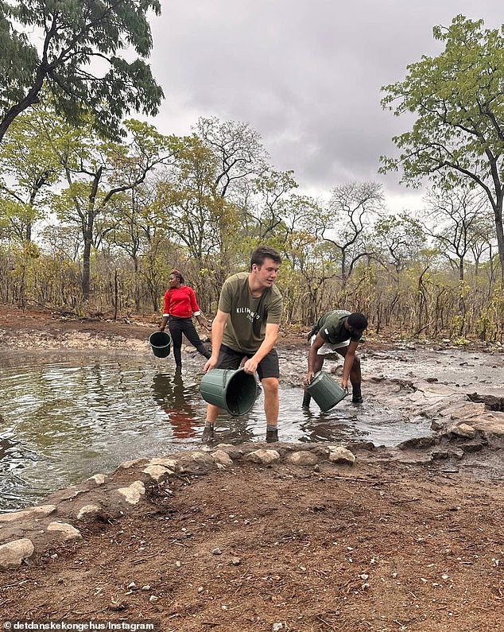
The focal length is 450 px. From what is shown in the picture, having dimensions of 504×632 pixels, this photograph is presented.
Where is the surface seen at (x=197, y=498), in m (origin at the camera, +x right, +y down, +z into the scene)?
(-0.34, 1.14, 2.79)

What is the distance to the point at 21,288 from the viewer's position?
17.4 m

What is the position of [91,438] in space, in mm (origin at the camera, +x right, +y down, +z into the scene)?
(-1669, 1269, 4617)

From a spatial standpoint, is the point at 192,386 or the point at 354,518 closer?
the point at 354,518

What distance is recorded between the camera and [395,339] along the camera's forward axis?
47.1 feet

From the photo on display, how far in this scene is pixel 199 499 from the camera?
9.09 ft

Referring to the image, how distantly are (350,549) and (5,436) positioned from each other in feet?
12.9

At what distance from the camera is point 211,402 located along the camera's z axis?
4027mm

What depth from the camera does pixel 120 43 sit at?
10.6 metres

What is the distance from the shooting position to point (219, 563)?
209 centimetres

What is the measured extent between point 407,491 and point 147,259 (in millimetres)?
17404

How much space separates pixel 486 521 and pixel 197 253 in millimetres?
20715

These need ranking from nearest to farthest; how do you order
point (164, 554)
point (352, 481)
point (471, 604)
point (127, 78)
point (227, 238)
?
point (471, 604), point (164, 554), point (352, 481), point (127, 78), point (227, 238)

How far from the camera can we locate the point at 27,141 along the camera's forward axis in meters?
21.2

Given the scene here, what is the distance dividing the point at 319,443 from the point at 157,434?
1.77 meters

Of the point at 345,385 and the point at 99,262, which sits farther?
the point at 99,262

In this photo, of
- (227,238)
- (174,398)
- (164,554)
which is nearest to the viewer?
(164,554)

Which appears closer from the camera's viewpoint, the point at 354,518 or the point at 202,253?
the point at 354,518

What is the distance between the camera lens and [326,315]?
18.6 feet

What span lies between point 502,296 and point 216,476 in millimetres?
13718

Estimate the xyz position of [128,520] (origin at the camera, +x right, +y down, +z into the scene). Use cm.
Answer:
(-70, 116, 254)

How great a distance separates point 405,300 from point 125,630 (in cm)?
1875

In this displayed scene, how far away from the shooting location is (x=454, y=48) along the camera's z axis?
1541 centimetres
